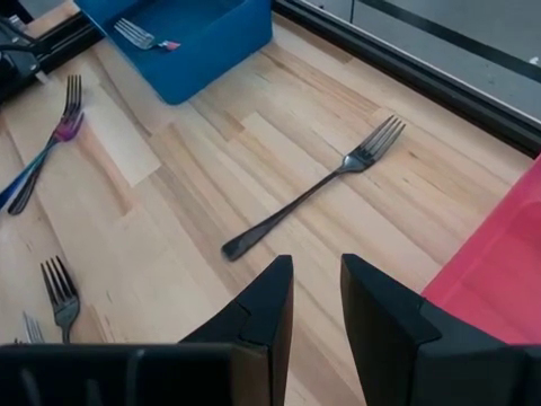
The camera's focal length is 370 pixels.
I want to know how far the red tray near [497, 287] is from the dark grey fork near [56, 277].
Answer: approx 15.5 inches
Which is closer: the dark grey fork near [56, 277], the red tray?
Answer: Pretty sure it's the red tray.
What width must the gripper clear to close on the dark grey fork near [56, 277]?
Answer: That'd be about 1.1 inches.
